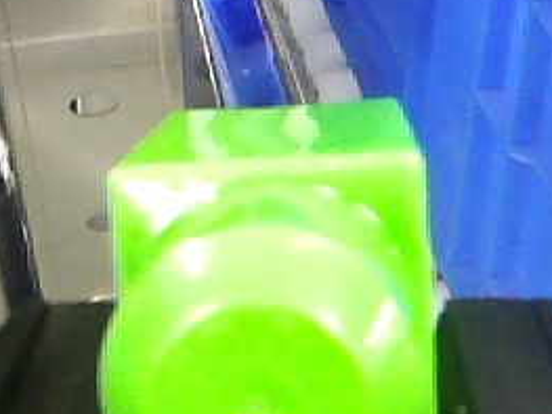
deeper object, point (439,259) vs point (131,257) - Point (439,259).
straight-line distance point (296,64) to the bright green block at (265,225) - 39.7 cm.
camera-to-bright green block at (265,225) distance - 9.1 cm.
range to point (332,240) - 9.1 cm.
point (240,396) range from camera - 8.6 cm.
camera depth of point (525,259) - 31.1 cm.
